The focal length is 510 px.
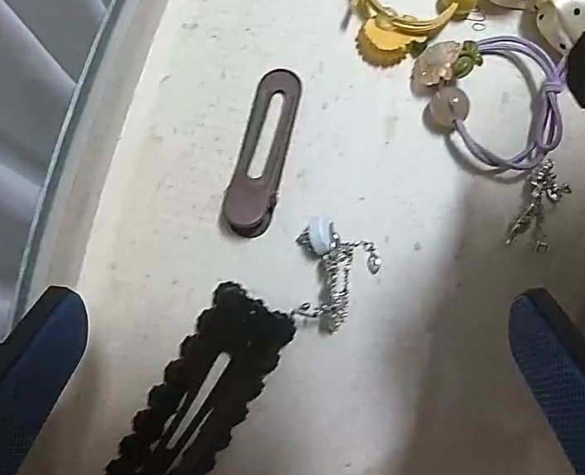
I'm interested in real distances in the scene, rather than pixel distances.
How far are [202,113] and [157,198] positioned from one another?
33 millimetres

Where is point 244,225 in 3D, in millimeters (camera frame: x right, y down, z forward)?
(-14, -3, 155)

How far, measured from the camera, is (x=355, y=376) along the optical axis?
15.6 centimetres

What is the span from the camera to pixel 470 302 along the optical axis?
0.518 feet

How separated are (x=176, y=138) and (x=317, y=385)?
93 millimetres

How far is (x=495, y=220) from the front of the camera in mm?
161

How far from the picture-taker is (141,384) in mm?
158

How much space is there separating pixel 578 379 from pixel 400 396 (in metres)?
0.079

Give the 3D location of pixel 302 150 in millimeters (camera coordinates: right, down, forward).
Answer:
(3, -28, 167)

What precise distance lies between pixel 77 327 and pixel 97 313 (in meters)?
0.059

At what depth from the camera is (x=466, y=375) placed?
0.507ft

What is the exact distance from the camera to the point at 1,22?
0.885ft

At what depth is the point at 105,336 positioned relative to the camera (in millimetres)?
161

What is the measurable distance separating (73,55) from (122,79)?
288 mm

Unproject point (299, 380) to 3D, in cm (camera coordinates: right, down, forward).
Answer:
(0.2, 4.5, 15.6)

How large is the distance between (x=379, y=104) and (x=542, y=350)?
10.2 centimetres

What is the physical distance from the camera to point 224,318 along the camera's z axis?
153 mm

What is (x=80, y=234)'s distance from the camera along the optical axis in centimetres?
15.9
